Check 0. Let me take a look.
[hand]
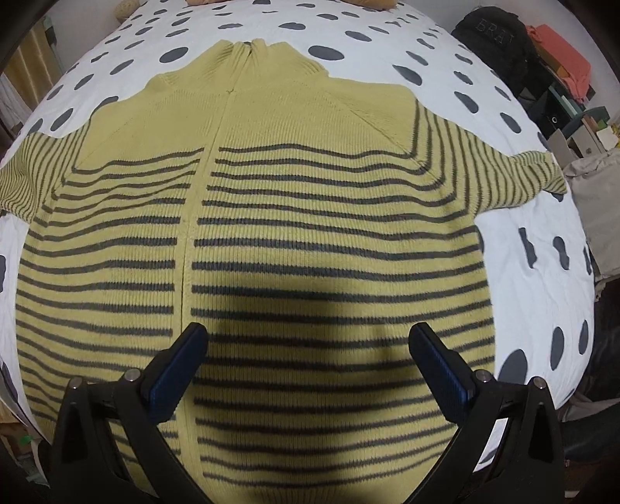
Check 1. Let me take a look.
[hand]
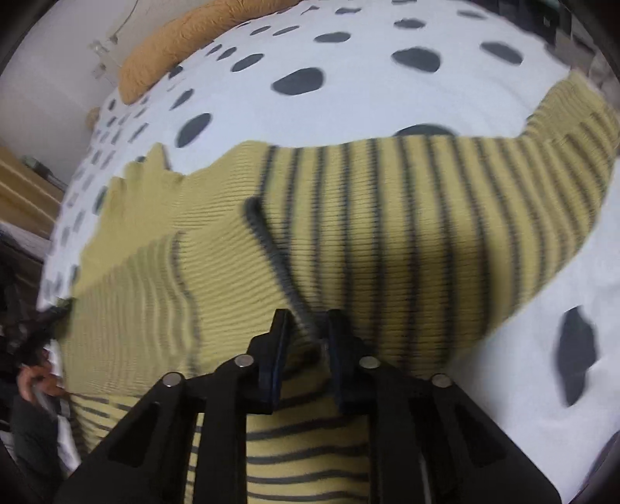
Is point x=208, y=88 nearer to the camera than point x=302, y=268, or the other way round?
Point x=302, y=268 is closer to the camera.
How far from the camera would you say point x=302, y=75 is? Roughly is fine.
Depth: 211 millimetres.
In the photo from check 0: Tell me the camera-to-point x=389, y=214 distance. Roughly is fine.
About 193 millimetres.
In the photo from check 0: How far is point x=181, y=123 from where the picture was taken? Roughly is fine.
I'd say 207 millimetres.
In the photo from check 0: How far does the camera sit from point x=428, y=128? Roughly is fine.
Depth: 220 millimetres.
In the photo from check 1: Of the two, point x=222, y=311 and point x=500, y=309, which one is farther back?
Looks like point x=222, y=311.
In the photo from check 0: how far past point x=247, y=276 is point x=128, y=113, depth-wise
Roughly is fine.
by 51 millimetres
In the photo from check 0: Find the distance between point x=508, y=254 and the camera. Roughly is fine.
Roughly 208 millimetres.
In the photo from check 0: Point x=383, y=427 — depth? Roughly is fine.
142 millimetres, roughly.
